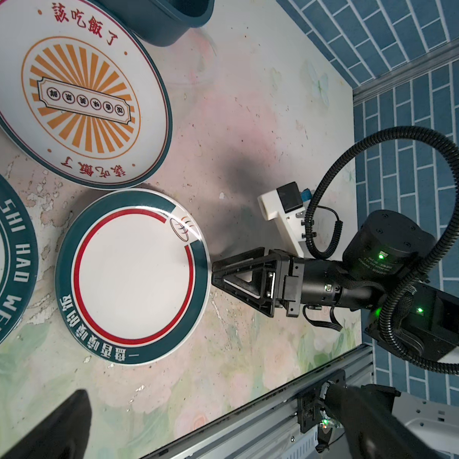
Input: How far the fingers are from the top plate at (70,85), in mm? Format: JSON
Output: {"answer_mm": 304}
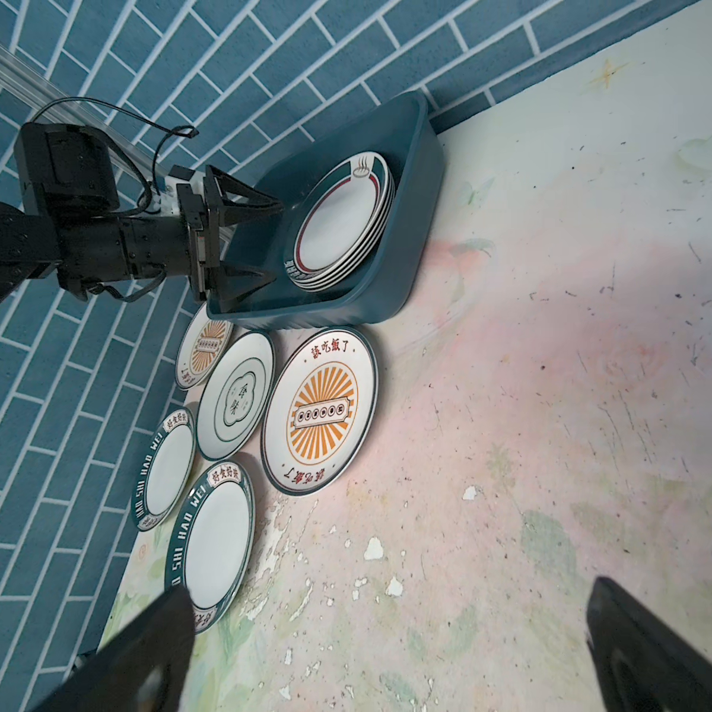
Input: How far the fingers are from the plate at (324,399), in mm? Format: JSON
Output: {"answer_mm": 373}
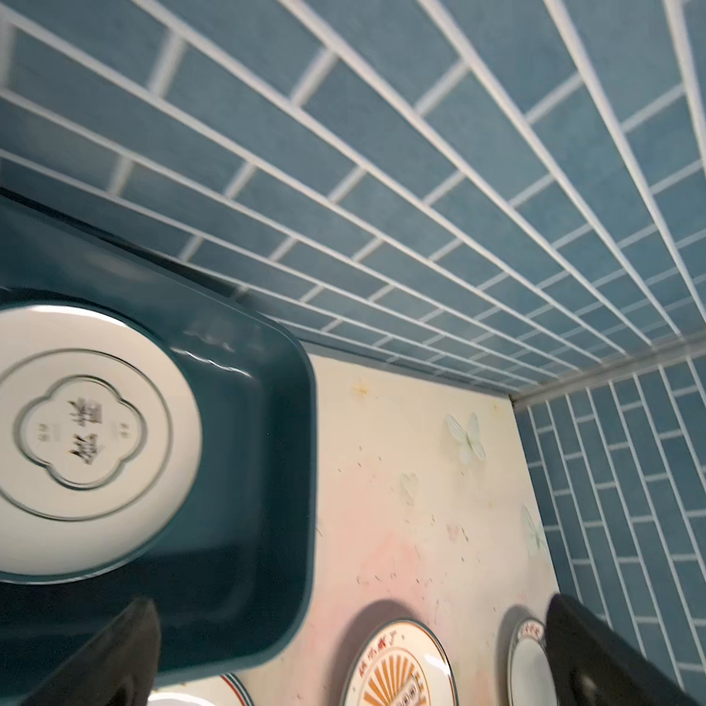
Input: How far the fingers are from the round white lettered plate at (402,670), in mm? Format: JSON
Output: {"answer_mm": 419}
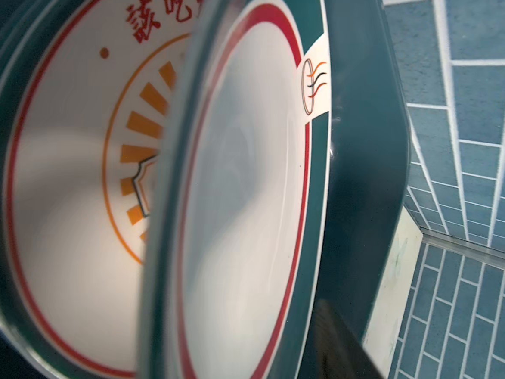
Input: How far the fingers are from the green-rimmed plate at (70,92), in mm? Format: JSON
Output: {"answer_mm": 89}
